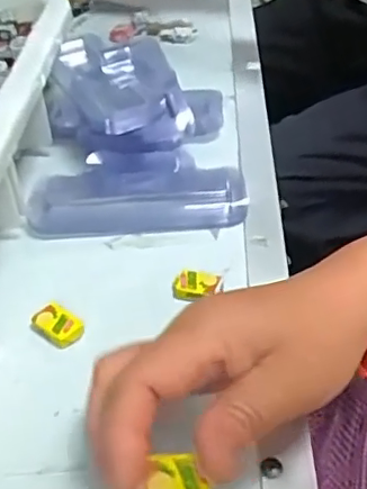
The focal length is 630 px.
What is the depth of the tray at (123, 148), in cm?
45.0
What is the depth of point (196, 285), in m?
0.359
